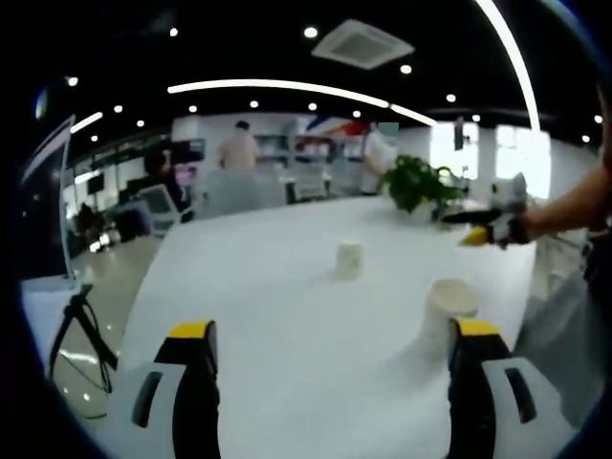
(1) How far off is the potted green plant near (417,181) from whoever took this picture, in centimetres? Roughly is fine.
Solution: The potted green plant near (417,181) sits about 71 cm away.
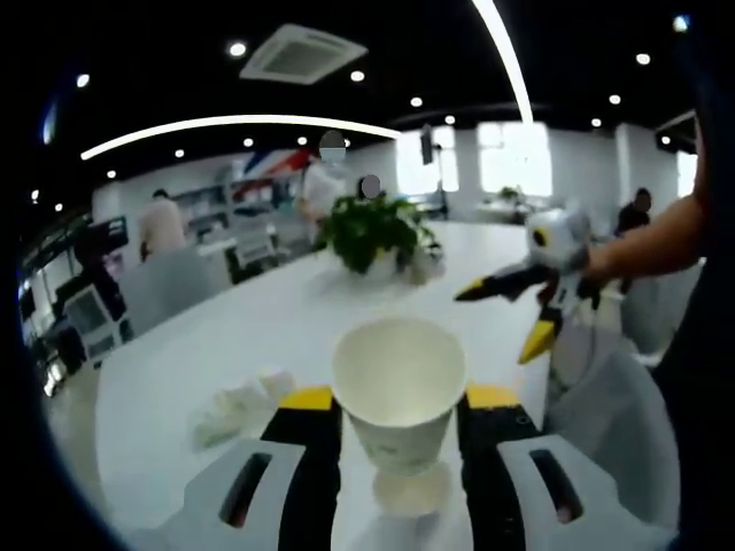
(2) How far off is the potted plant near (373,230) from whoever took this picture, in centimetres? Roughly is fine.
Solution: The potted plant near (373,230) sits about 70 cm away.
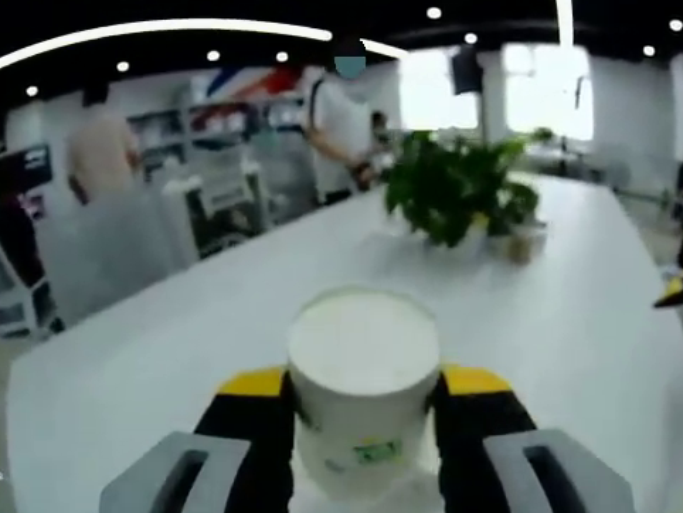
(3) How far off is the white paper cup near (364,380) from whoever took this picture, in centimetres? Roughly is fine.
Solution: The white paper cup near (364,380) sits about 8 cm away.
